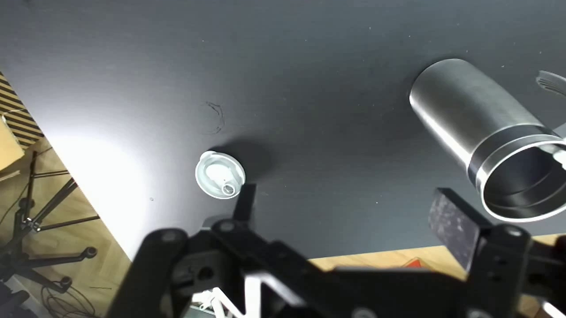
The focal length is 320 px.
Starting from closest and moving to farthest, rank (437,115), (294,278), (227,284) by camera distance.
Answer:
(294,278)
(227,284)
(437,115)

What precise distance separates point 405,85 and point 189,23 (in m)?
0.323

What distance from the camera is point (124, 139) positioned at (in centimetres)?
57.0

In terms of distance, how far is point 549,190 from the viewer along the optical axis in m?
0.300

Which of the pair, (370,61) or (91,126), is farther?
(91,126)

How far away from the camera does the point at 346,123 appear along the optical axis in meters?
0.518

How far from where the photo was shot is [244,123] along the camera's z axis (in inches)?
20.97

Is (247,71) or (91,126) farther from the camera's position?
(91,126)

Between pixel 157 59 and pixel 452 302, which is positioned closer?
pixel 452 302

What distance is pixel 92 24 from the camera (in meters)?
0.473

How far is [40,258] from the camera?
75.69 inches

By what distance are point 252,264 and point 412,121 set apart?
0.473 metres

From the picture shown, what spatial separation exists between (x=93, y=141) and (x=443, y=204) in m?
0.599

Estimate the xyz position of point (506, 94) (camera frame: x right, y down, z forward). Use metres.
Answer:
(0.237, -0.071, 0.348)

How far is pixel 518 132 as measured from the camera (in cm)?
28.9

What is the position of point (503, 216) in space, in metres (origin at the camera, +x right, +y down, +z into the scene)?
(0.202, 0.052, 0.299)

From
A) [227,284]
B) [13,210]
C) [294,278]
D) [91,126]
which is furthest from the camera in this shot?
[13,210]

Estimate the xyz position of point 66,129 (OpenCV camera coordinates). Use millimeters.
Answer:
(-385, -55, 572)

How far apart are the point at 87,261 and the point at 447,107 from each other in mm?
2227

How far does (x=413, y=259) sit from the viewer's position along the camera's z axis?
1693 millimetres

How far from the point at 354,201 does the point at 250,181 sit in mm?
196

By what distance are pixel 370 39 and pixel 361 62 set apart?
1.28 inches

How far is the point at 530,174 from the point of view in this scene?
1.022 ft
